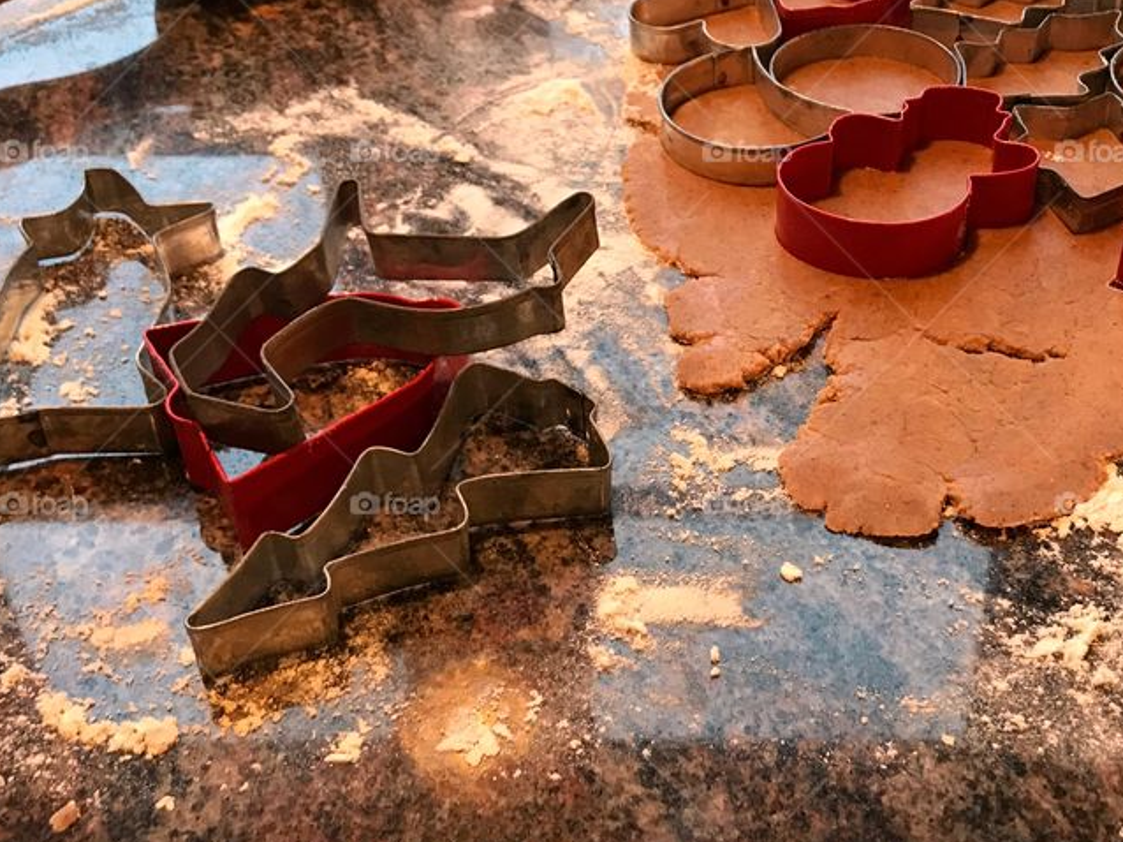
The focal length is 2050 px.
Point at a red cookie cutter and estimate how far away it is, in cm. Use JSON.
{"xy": [317, 451], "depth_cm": 52.8}
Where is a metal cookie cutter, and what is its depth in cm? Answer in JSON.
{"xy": [375, 316], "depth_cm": 56.9}
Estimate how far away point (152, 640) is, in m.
0.504
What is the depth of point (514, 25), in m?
0.742
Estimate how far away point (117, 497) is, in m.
0.539
